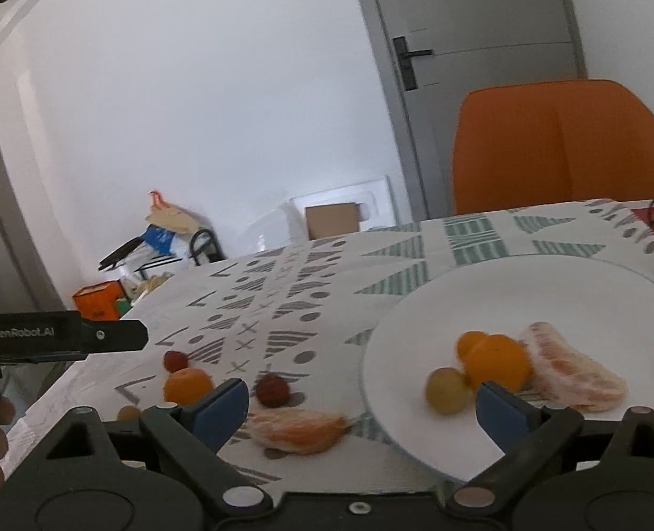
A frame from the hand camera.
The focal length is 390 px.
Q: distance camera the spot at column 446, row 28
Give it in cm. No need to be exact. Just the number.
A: 132
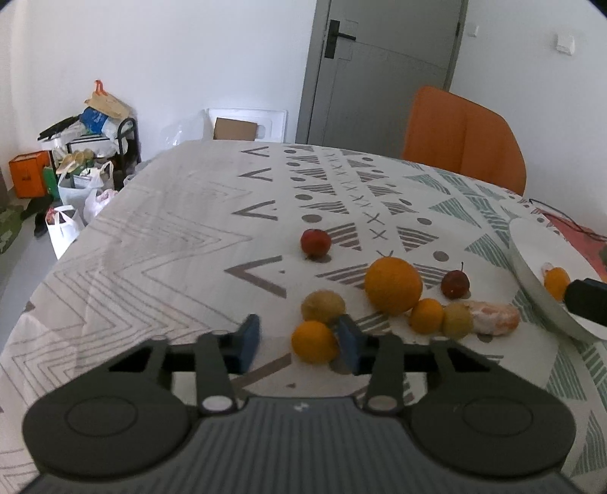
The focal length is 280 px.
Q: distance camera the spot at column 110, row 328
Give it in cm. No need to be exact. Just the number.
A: 14
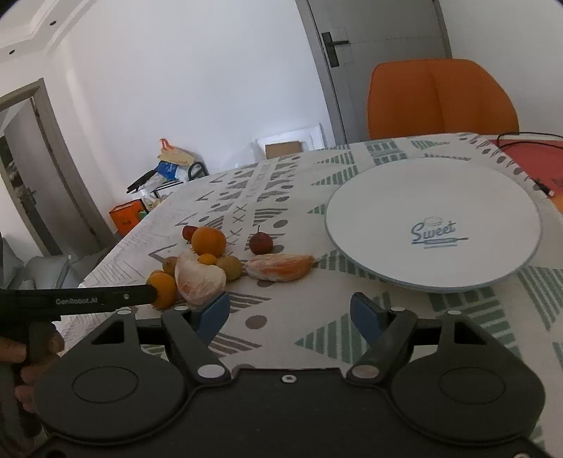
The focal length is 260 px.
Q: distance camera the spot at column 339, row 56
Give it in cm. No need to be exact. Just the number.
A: 129
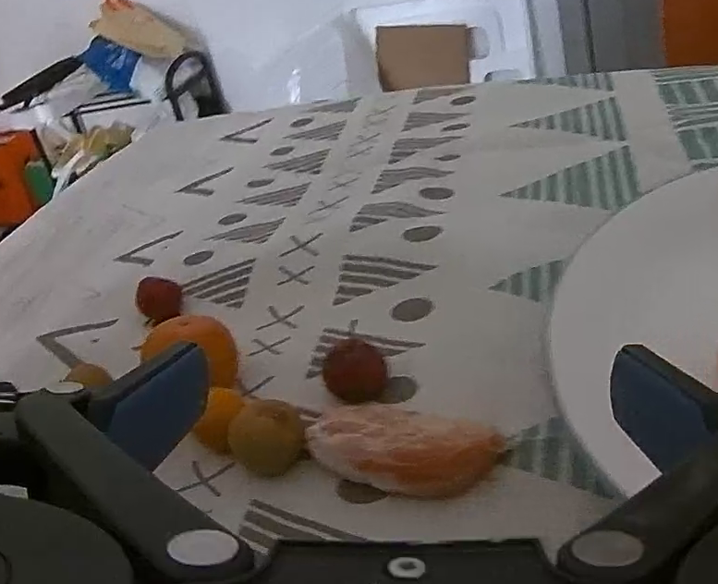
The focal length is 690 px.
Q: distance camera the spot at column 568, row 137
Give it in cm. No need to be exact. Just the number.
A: 38
